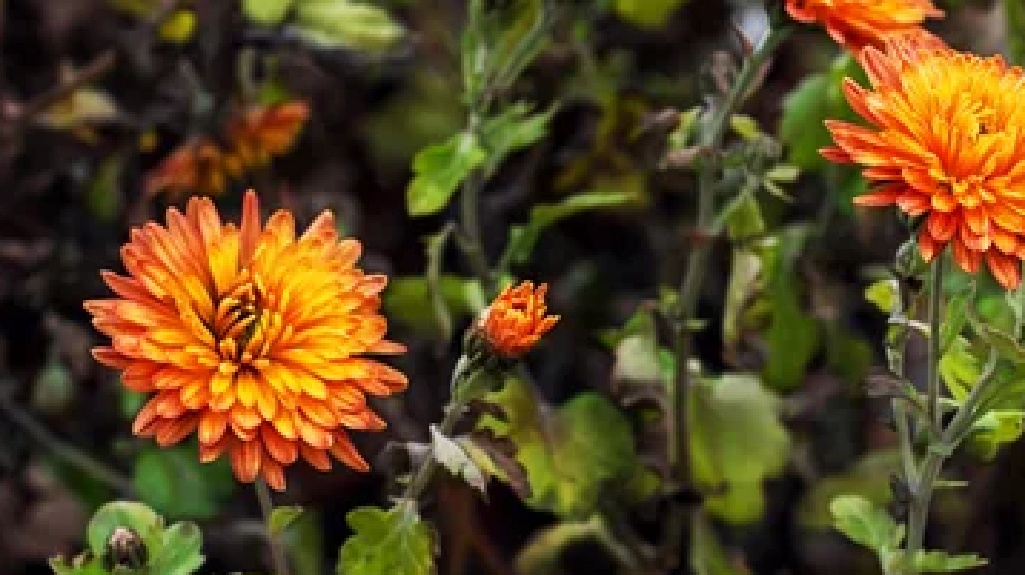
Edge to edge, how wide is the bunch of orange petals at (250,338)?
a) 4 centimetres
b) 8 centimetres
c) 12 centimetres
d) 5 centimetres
d
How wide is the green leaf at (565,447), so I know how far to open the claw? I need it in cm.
3 centimetres
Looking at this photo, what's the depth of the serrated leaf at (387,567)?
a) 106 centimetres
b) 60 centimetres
b
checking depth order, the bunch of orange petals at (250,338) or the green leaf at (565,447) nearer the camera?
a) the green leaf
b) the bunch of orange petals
b
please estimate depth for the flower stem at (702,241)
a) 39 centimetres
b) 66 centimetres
b
